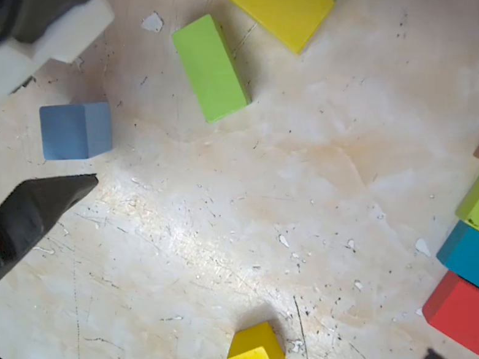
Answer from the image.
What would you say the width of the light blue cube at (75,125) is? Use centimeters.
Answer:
4.0
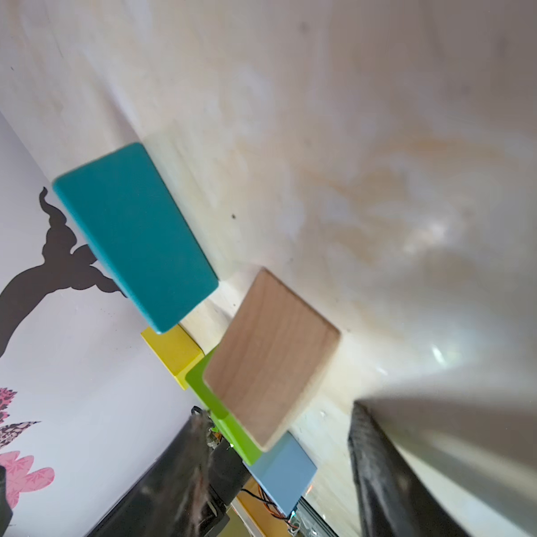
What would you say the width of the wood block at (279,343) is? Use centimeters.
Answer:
2.8
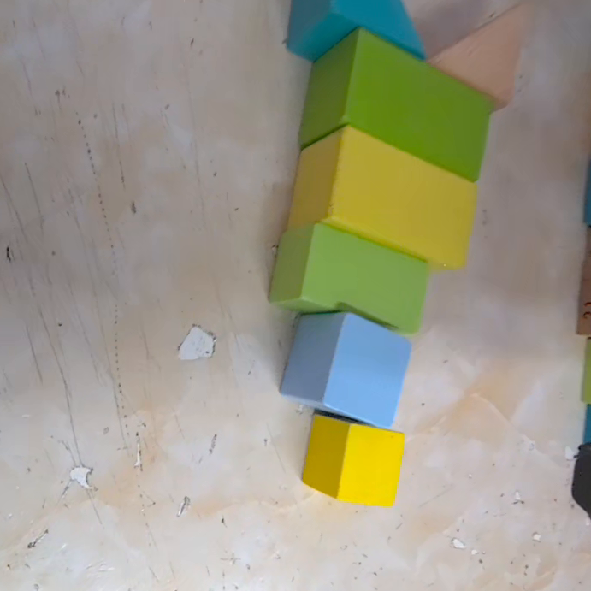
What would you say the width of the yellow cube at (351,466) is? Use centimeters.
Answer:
3.3
